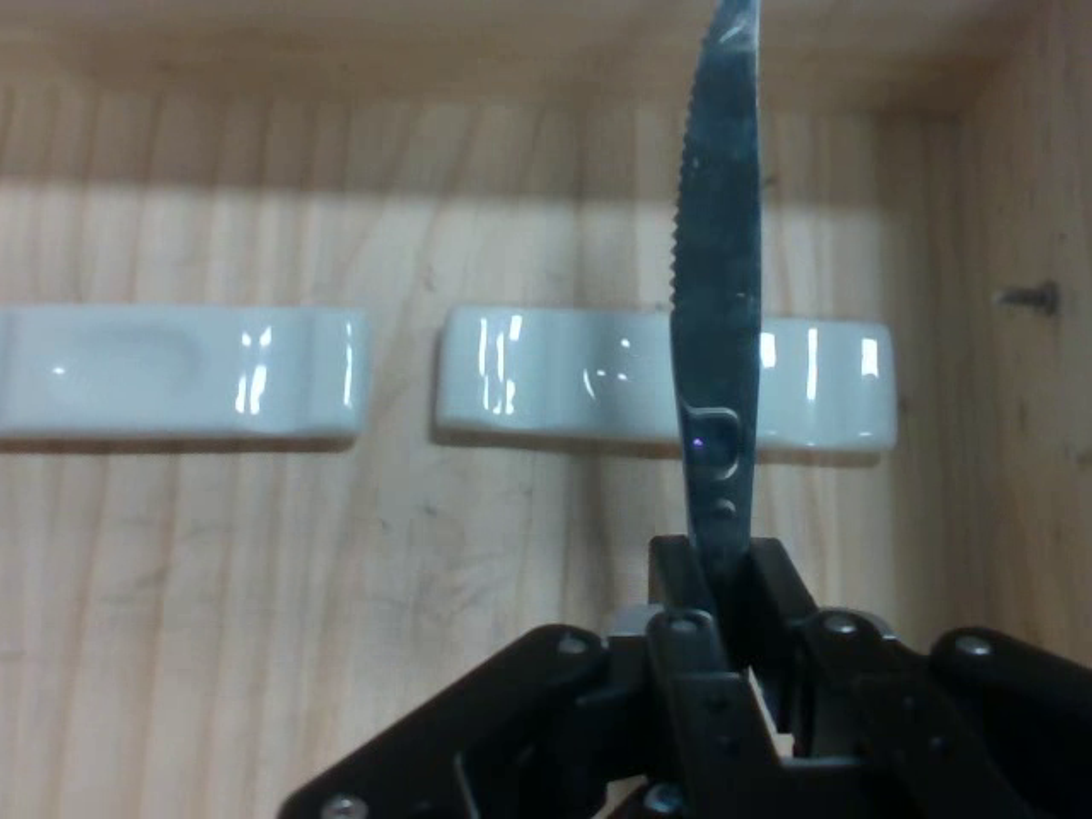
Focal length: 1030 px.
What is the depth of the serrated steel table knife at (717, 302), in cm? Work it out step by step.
True size: about 1.4 cm
Edges: (673, 302), (760, 302)
Size in the image = 760 - 673 = 87 px
Distance from the camera = focal length * true size / size in the image = 1030 * 1.4 / 87 = 16.6 cm
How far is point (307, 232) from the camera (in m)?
0.283
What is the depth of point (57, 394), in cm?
26.1
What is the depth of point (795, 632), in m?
0.139
